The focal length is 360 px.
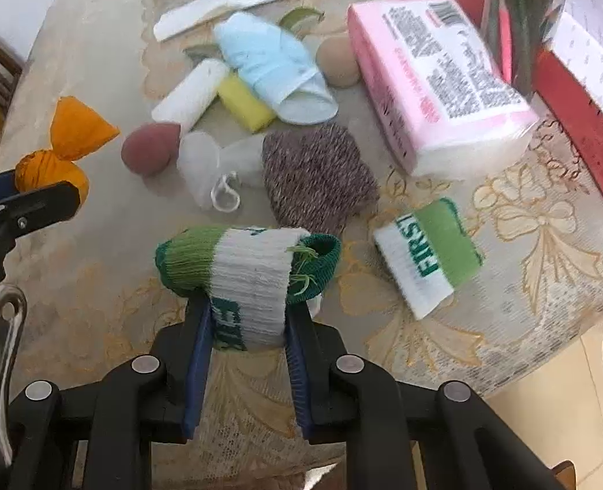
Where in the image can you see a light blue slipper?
(279, 73)

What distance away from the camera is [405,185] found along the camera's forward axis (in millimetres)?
236

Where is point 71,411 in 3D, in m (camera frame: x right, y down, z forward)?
(-0.050, 0.040, 0.063)

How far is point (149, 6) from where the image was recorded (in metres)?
0.408

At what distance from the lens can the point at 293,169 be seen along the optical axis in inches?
8.49

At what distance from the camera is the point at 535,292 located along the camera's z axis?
0.194 metres

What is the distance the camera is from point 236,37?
24.2 cm

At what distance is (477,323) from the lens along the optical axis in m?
0.195

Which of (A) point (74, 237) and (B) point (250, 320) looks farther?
(A) point (74, 237)

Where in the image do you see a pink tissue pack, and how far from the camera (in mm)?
[441,78], 194 mm

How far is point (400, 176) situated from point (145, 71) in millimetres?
299

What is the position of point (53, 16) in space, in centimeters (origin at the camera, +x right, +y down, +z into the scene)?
(-52.2, -48.8, 50.5)

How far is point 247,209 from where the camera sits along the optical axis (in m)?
0.248

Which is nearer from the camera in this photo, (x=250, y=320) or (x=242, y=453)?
(x=250, y=320)

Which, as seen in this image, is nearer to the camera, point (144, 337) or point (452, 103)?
point (452, 103)

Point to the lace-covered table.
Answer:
(539,223)

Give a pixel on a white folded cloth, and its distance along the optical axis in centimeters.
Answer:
(227, 0), 34.6 centimeters

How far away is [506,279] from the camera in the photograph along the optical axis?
201 mm

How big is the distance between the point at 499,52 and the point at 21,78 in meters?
0.677

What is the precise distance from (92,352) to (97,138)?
160 millimetres

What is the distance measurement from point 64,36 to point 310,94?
0.533 m
